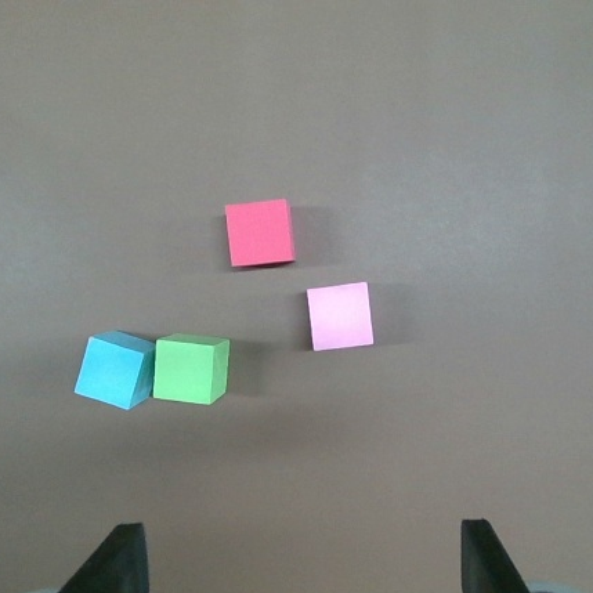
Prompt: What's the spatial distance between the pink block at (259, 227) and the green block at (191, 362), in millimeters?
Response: Estimated: 149 millimeters.

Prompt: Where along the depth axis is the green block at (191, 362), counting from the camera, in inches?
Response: The camera is 20.8 inches from the green block at (191, 362).

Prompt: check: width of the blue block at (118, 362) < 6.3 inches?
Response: yes

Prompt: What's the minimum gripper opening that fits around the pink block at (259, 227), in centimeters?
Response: About 6.1 centimeters, judging by the image.

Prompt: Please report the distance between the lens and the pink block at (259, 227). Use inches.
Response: It's roughly 20.5 inches from the lens.

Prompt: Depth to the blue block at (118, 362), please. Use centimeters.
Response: The blue block at (118, 362) sits about 53.3 centimeters away.

